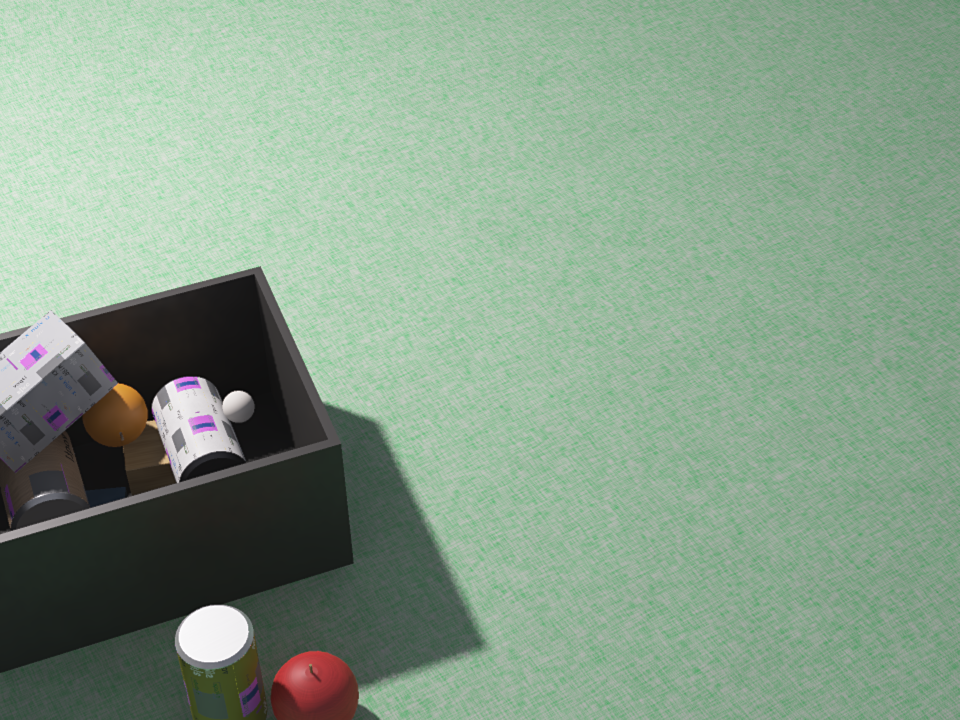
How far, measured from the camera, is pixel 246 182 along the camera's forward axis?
2031 mm

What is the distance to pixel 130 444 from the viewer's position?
5.351 ft

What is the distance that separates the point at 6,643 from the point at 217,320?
38.0 cm

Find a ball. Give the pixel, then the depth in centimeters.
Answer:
[238,406], 157.1 centimeters

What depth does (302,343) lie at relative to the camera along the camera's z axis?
5.993ft

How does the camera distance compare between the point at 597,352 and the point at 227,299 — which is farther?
the point at 597,352

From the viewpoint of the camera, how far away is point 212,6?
231.4 cm

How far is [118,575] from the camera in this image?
1.49m

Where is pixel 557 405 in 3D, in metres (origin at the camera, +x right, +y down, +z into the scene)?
(0.082, 0.048, 1.754)

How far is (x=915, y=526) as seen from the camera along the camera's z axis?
1630 mm

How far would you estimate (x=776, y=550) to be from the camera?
5.284ft

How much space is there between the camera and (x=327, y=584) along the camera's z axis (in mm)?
1588

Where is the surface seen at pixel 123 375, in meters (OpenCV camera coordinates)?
(-0.359, 0.016, 1.677)

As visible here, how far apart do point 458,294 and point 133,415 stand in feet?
1.44

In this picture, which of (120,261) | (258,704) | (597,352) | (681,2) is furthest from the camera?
(681,2)

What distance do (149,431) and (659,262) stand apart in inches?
24.60

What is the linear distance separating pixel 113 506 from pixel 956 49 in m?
1.34

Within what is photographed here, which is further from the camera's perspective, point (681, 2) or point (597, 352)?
point (681, 2)
